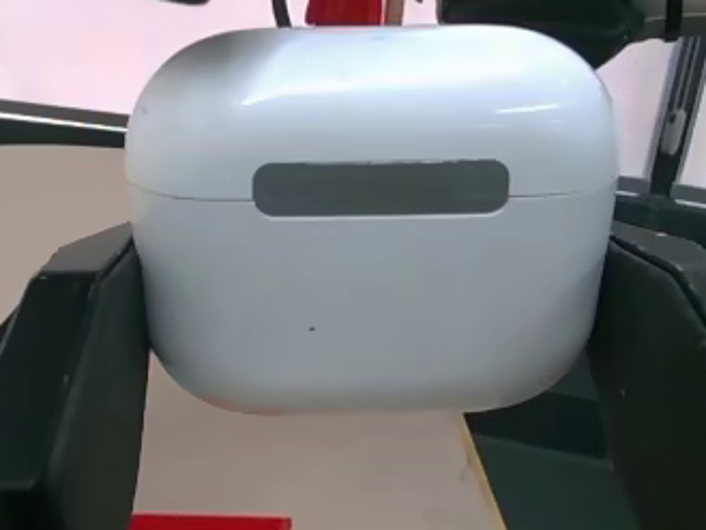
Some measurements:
Judging by the image, how wide do you think the white case at (346,254) is?
Options: 25 millimetres | 13 millimetres | 6 millimetres | 49 millimetres
49 millimetres
Report the depth value at the white case at (346,254).
Options: 131 millimetres | 85 millimetres
85 millimetres
